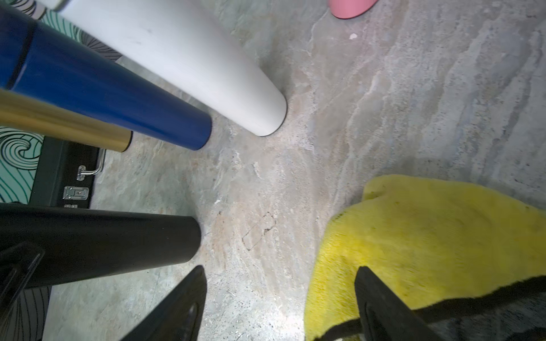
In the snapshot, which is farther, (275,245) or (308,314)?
(275,245)

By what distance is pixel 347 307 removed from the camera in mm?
145

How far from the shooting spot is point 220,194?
289 millimetres

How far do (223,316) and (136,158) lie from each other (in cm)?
35.6

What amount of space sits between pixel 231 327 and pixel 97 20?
0.986 feet

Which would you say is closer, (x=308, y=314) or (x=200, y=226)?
(x=308, y=314)

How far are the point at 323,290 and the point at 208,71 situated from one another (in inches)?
7.66

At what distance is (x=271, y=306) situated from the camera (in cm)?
22.3

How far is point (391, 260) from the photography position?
0.139m

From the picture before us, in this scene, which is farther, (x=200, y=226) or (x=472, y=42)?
(x=200, y=226)

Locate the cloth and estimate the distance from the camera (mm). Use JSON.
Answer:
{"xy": [428, 236], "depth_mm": 128}

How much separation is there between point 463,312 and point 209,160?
31.2cm

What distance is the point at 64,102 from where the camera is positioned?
18.6cm

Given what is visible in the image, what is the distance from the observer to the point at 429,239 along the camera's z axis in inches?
5.02

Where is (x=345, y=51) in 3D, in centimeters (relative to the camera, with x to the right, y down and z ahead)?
(8.3, -13.4, 23.6)

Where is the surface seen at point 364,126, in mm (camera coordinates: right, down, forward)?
(95, -43, 210)

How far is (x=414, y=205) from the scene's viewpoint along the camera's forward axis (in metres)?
0.136

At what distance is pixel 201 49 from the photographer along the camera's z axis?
0.141m

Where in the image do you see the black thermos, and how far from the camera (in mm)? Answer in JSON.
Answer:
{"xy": [103, 241], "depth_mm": 181}
